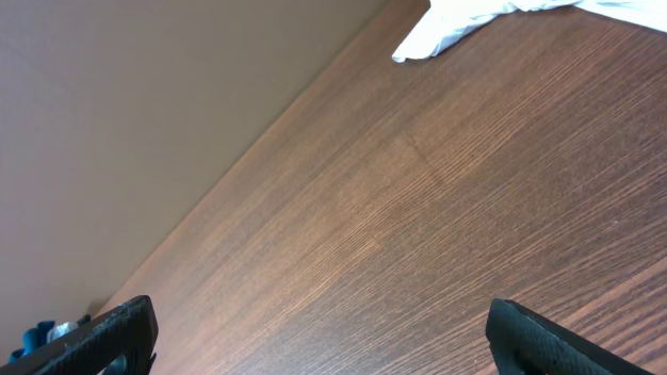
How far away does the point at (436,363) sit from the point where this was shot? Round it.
Approximately 21 centimetres.
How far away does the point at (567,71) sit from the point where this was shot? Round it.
Approximately 26 centimetres.
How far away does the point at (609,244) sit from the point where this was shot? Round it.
Approximately 18 centimetres.
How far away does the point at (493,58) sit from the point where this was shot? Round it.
Approximately 32 centimetres.
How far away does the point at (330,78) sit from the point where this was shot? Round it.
Approximately 54 centimetres.
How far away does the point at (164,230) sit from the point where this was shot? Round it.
Approximately 68 centimetres.
